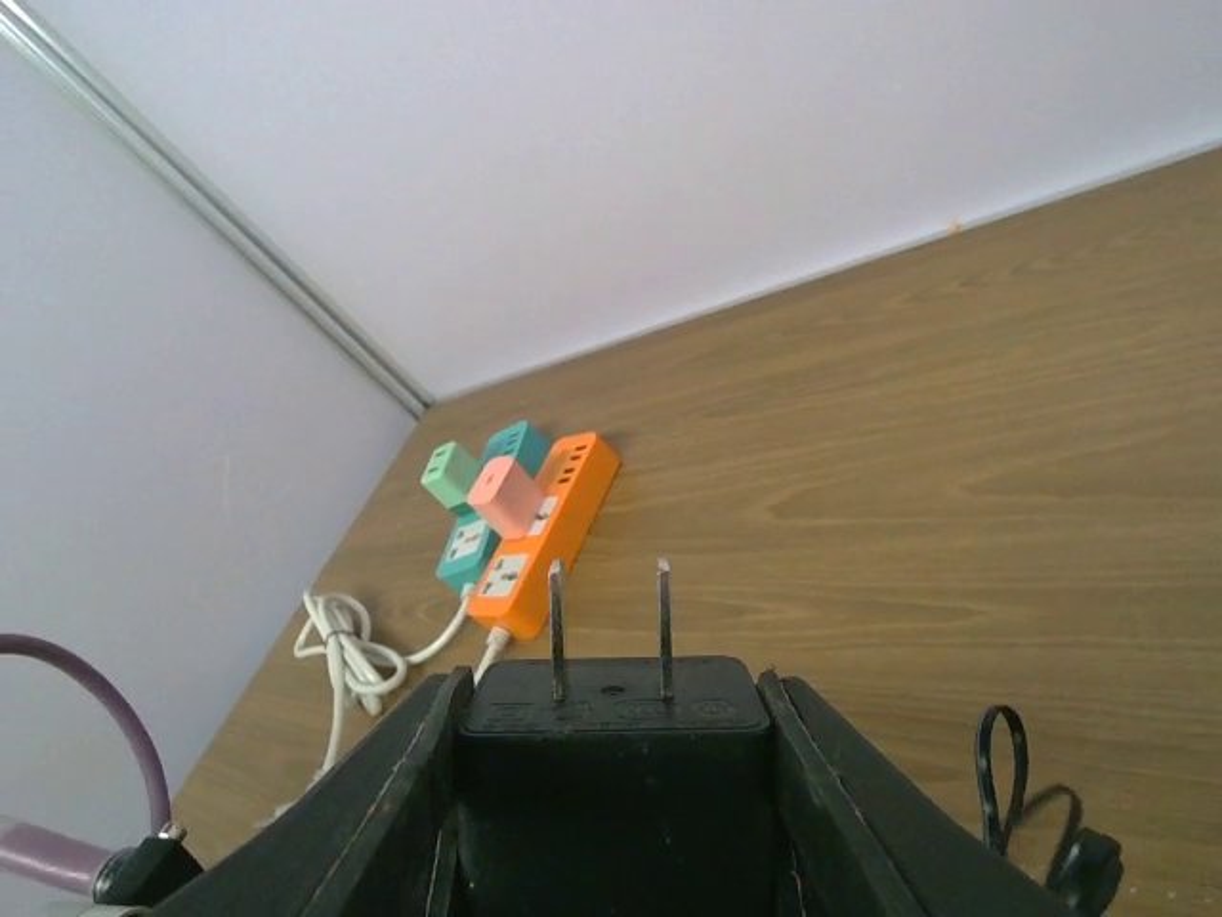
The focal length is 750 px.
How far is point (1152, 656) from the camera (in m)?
0.271
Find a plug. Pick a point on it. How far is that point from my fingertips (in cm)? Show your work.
Where the fingertips would meet: pixel (617, 718), depth ≈ 9.6 cm
Plug: pixel (600, 765), depth ≈ 8.3 cm
Ahead = object depth − fingertip depth = 8.3 − 9.6 = -1.3 cm
Right of the fingertips ≈ -0.2 cm
Down from the fingertips ≈ 0.1 cm
Straight-line distance = √(ahead² + right² + down²) = √((-1.3)² + (-0.2)² + 0.1²) = 1.3 cm
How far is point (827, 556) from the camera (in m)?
0.391
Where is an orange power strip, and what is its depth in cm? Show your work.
Location: (575, 478)
Edge pixels: (500, 627), (591, 433)
Span in the image = √((591 − 500)² + (627 − 433)²) = 214 px
Actual span ≈ 15.8 cm
Depth = focal length × actual span / span in the image = 750 × 15.8 / 214 = 55.4 cm
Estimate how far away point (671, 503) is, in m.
0.503
